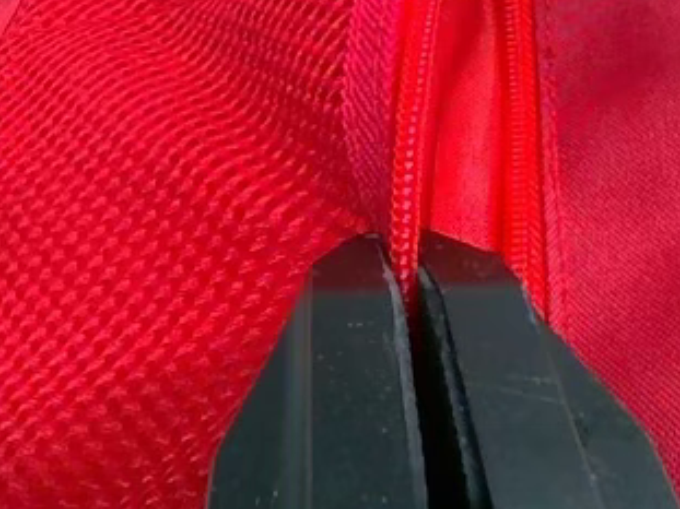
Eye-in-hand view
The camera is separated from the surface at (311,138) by 11.1 centimetres.
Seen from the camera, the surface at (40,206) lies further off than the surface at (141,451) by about 2.6 centimetres.
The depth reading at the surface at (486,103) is 11.2 centimetres.
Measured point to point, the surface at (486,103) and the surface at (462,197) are 1.6 centimetres apart.
